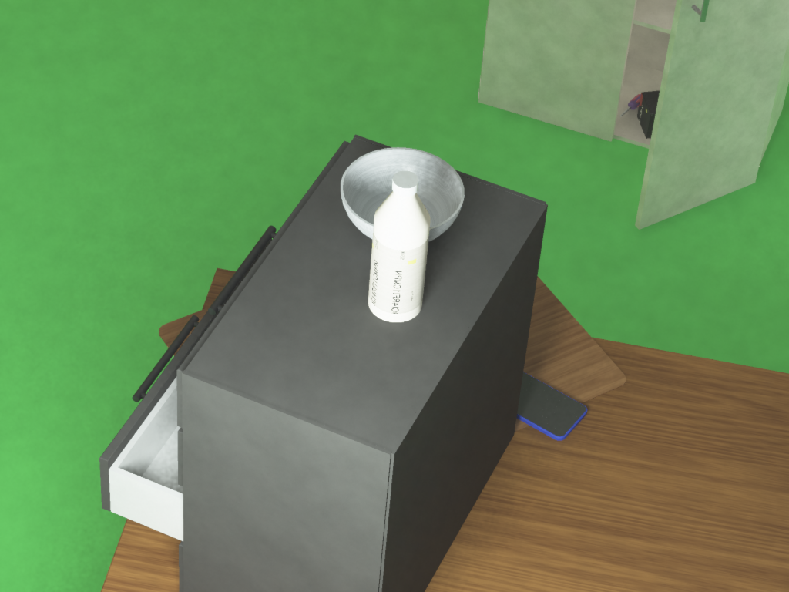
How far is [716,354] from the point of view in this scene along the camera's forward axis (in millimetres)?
4299

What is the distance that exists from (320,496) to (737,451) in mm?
775

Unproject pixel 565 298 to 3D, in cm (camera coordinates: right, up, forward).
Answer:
(32.0, -0.5, 437.6)

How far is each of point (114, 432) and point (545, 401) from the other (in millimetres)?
1043

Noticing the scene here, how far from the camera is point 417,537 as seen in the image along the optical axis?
2.925 m

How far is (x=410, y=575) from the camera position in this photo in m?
2.964

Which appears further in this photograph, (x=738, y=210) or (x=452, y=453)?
(x=738, y=210)

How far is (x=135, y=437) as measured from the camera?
2.976 meters

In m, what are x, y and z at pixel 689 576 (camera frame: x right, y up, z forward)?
(0.395, -0.376, 3.129)

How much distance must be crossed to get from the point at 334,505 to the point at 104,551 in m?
1.221

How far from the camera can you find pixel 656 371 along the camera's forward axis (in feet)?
11.110

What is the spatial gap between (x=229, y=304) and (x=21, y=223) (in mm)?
1696

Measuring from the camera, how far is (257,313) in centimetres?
279.9

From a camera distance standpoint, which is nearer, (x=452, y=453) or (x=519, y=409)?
(x=452, y=453)

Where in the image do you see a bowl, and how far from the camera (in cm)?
[376, 186], 293.8 cm

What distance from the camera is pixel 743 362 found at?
168.84 inches

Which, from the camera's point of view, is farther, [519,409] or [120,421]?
[120,421]

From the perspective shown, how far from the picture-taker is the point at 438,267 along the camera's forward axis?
113.03 inches
